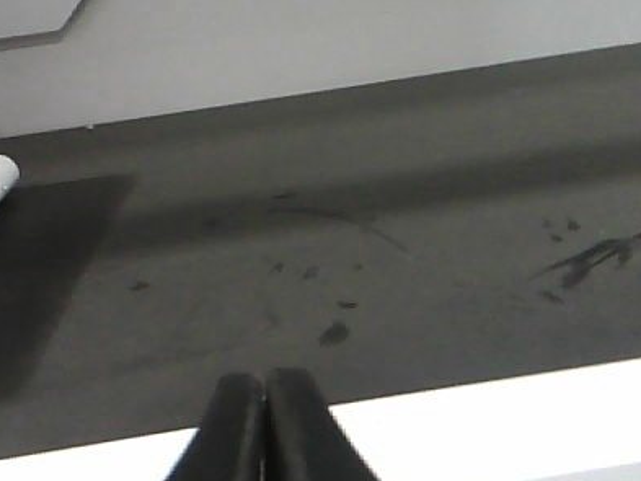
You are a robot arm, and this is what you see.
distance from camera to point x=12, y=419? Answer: 437 millimeters
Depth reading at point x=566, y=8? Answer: 1079 millimeters
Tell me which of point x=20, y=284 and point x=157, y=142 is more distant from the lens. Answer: point x=157, y=142
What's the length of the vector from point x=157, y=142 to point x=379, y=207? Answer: 366 millimeters
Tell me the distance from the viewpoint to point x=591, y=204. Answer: 632 millimeters
